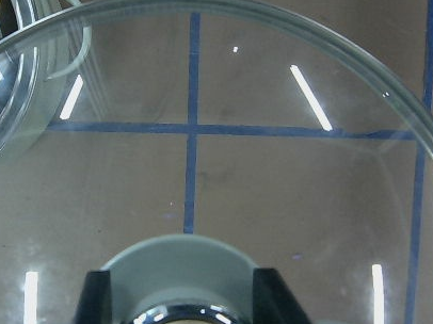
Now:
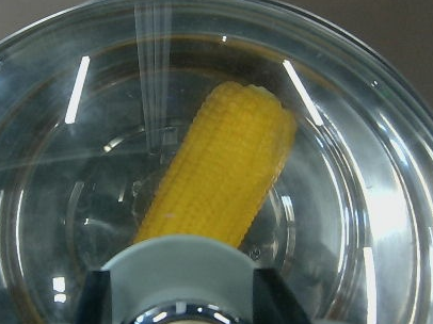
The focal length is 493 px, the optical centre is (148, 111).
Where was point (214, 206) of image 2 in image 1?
out of view
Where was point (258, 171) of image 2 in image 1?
out of view
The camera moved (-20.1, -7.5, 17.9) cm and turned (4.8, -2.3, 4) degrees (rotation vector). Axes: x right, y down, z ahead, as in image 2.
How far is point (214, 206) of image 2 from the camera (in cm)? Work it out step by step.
In image 1: out of view, so can't triangulate
Depth by eye ≈ 23.5 cm
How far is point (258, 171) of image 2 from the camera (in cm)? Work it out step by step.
In image 1: out of view, so can't triangulate
Depth by eye ≈ 23.6 cm
